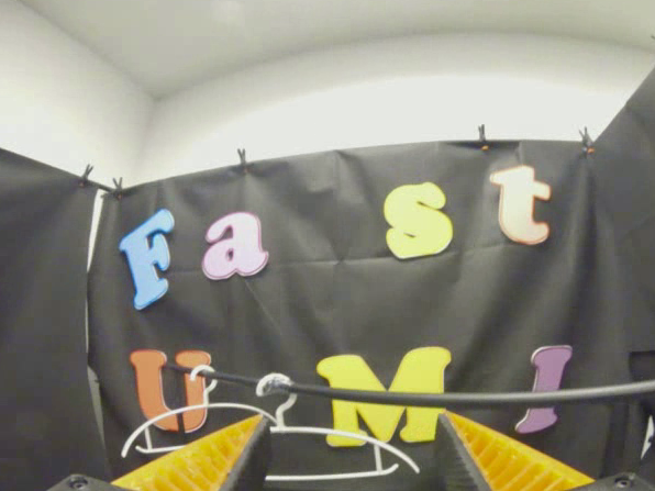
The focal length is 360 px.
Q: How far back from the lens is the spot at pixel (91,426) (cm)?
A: Estimated at 75.2 cm.
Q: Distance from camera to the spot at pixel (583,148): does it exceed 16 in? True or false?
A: True.
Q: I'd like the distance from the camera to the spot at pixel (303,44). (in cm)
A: Its depth is about 208.7 cm.
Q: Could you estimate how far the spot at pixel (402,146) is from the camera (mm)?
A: About 1114 mm.
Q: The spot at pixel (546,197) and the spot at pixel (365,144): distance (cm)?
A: I get 63.4 cm.
